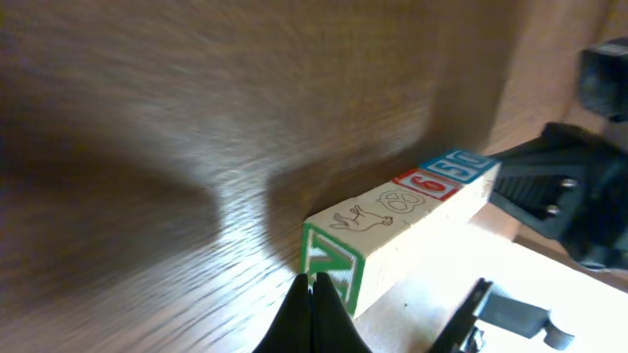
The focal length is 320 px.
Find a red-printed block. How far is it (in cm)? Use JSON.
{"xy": [424, 181], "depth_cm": 16.9}
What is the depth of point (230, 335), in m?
0.117
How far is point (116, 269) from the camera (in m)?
0.077
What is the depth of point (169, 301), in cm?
9.2
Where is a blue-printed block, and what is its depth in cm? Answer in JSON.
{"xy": [461, 165], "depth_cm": 19.8}
